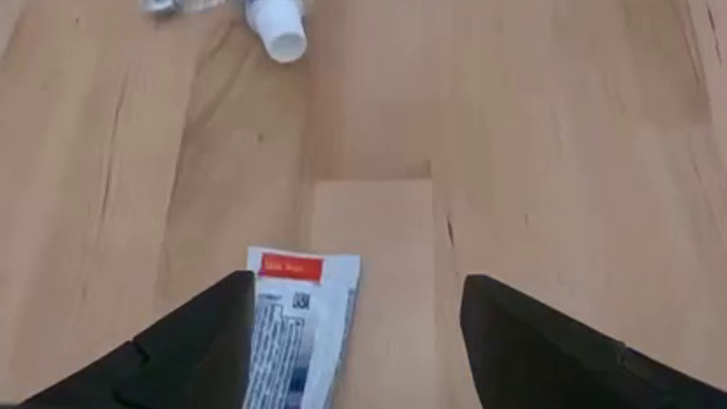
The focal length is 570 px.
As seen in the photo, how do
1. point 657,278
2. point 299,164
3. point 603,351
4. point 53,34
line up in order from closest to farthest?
point 603,351, point 657,278, point 299,164, point 53,34

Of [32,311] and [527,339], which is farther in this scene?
[32,311]

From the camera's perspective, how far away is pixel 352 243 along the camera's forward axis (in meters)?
0.188

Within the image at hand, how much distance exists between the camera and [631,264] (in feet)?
0.586

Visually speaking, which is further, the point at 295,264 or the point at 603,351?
the point at 295,264

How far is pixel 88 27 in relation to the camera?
0.790 ft

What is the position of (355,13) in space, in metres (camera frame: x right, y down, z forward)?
(-0.004, -0.078, 0.231)

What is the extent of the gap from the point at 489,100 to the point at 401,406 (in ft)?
0.360

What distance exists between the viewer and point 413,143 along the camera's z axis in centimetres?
20.3

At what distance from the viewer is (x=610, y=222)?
18.5 centimetres

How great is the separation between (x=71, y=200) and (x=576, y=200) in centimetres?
17.7

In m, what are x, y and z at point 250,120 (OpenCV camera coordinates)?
(-0.043, -0.032, 0.212)

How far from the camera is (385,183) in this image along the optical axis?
0.644ft

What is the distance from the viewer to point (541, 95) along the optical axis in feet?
0.681

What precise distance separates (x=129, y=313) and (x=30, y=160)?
0.081 m

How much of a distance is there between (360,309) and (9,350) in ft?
0.383

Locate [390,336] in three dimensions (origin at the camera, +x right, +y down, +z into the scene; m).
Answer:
(0.008, 0.040, 0.174)

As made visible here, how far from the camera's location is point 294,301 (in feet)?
0.570

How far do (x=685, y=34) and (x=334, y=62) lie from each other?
0.128 meters

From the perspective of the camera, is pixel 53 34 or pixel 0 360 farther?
pixel 53 34

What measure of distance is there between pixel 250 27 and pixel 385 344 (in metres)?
0.141

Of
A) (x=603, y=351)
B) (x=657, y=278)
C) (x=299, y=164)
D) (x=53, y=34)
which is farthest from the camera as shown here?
(x=53, y=34)

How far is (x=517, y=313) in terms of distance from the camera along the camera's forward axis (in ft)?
0.286
